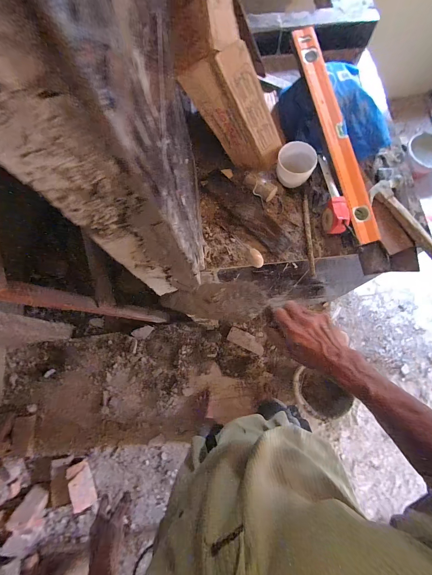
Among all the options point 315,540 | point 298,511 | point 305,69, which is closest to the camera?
point 315,540

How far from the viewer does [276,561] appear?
8.33 inches

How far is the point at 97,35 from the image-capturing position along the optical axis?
0.14m

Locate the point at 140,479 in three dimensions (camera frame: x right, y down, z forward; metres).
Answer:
(-0.341, 0.878, 1.212)

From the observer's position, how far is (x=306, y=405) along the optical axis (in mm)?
1122

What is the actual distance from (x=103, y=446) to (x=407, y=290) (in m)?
1.74

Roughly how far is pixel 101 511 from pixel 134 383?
1.778ft

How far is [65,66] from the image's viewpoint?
0.413 ft

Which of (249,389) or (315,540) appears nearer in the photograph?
(315,540)

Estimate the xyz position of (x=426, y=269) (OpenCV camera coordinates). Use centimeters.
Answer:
(114.3, -10.1, 135.2)

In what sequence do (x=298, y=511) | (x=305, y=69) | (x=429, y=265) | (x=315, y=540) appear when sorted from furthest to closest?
(x=429, y=265) > (x=305, y=69) > (x=298, y=511) > (x=315, y=540)

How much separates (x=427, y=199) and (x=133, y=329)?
1.83 m

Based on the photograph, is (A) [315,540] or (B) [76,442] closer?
(A) [315,540]

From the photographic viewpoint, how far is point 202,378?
1303 mm

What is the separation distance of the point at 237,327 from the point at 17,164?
1214mm

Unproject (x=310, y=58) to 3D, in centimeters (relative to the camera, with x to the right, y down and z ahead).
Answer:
(25.1, -60.8, 66.0)

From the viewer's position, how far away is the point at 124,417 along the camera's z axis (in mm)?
1276

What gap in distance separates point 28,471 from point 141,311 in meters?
0.91

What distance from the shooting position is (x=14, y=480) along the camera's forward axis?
120.1cm

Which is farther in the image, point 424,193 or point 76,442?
point 424,193

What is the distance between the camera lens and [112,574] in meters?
1.10

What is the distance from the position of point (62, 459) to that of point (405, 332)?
5.783ft

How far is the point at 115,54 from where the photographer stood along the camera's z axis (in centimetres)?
15.3
